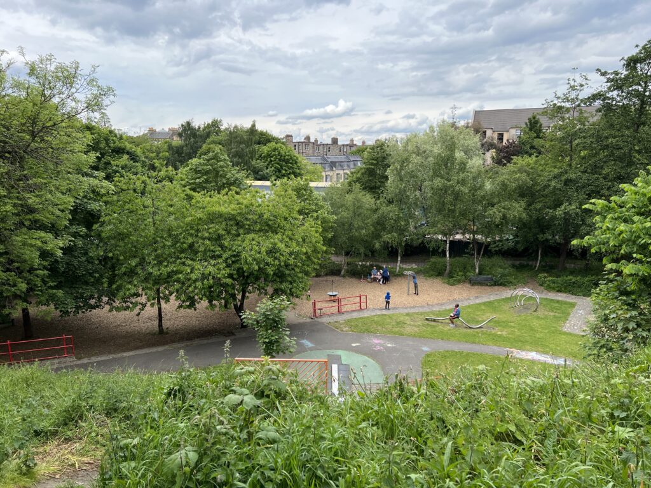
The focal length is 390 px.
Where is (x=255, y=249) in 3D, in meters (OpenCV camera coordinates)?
(-2.57, 0.20, 14.56)

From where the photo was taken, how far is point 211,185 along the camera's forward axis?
23.9 meters

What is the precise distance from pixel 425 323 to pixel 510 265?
13.0 meters

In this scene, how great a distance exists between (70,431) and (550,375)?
254 inches

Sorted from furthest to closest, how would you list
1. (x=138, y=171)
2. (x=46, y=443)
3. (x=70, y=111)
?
(x=138, y=171), (x=70, y=111), (x=46, y=443)

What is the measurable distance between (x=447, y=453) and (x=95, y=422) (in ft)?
15.0

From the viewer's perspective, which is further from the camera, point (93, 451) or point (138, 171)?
point (138, 171)

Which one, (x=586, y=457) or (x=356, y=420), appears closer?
(x=586, y=457)

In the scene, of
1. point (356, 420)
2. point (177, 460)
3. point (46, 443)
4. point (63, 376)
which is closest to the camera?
point (177, 460)

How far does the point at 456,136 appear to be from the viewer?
94.0 feet

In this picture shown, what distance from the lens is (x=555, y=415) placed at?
3934mm

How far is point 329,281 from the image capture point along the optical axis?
26.8 meters

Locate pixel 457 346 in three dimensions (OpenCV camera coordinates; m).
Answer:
(4.95, 3.85, 14.80)

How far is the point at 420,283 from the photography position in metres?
25.3

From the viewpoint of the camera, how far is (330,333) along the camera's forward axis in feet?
54.1

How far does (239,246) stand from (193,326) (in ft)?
18.7

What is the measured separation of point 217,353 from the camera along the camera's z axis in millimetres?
14391

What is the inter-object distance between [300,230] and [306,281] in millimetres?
2137

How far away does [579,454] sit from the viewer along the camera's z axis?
3.38 meters

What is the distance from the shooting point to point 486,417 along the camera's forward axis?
4.07m

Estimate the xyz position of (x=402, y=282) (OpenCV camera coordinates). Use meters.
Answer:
(5.02, 2.52, 25.88)

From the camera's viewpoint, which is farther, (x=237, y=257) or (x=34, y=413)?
(x=237, y=257)

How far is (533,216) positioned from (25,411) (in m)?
26.3
